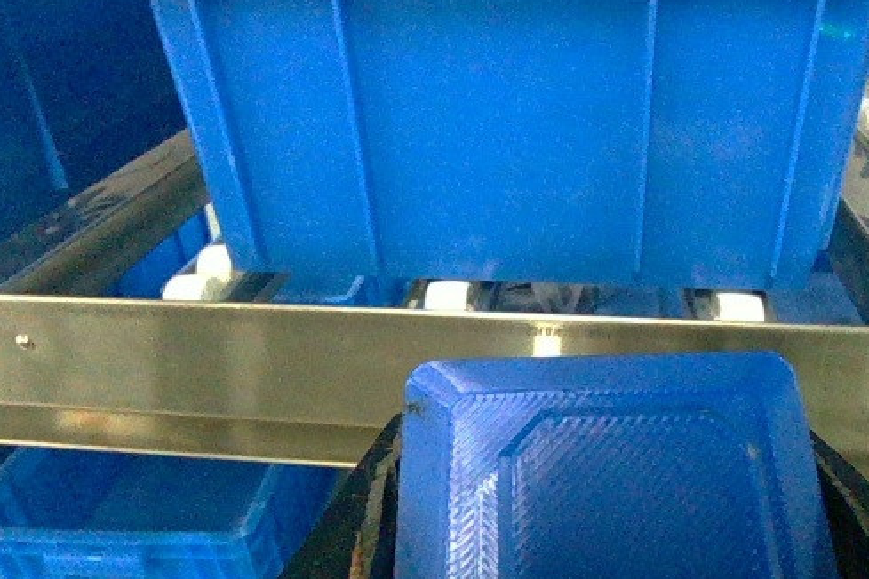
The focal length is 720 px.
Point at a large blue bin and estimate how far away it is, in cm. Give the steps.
Pixel: (505, 102)
Opposite edges: (185, 113), (859, 105)
Span in the image = sqrt((859 - 185)^2 + (113 - 105)^2) = 674 px
Actual span ≈ 30.8 cm
Distance = focal length * actual span / span in the image = 720 * 30.8 / 674 = 32.9 cm
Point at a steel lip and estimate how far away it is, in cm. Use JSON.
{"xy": [151, 370], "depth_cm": 36.2}
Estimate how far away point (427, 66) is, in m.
0.319
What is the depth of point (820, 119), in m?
0.313
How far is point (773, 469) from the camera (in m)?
0.083
